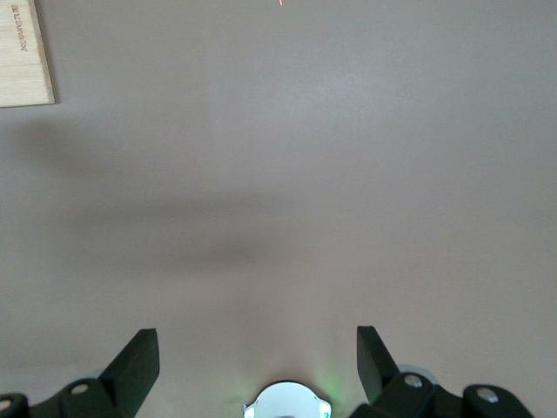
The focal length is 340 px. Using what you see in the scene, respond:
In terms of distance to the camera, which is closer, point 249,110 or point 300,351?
point 249,110

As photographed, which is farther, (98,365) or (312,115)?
(98,365)

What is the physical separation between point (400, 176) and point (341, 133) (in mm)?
137

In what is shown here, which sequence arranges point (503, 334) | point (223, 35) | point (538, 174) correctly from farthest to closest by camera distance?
point (503, 334), point (538, 174), point (223, 35)

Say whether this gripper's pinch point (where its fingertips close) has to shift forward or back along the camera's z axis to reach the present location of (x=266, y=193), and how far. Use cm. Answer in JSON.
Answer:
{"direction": "forward", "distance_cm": 46.9}

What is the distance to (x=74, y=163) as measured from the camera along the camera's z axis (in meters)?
0.623

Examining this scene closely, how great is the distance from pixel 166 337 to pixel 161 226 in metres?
0.240

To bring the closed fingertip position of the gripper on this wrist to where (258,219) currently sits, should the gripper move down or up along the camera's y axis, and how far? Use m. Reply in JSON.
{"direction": "up", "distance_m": 0.043}

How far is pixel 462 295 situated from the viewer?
675 mm

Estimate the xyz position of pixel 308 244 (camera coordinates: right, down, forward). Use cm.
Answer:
(5.4, 6.6, 65.4)

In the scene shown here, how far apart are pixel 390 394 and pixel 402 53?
0.605 meters

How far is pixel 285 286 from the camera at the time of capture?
2.212 ft

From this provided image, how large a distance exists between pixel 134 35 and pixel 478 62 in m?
0.596

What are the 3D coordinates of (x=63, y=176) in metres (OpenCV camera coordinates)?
(-0.408, -0.064, 0.628)

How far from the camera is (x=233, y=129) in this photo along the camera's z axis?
1.992ft

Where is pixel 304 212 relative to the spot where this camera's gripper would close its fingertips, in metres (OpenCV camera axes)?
(0.055, -0.055, 0.477)

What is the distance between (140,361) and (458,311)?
0.708 m

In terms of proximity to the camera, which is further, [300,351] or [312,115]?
[300,351]

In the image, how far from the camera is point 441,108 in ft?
1.957

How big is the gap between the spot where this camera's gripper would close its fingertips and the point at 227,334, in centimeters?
58.0

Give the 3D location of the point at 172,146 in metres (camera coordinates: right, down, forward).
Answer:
(-0.197, -0.116, 0.615)

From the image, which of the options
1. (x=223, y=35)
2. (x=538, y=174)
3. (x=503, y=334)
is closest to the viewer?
(x=223, y=35)

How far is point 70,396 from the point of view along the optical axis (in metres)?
0.100

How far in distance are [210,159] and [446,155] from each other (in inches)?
17.05

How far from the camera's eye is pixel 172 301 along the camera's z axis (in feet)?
2.242

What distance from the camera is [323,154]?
2.021 feet

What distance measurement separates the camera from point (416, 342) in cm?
70.0
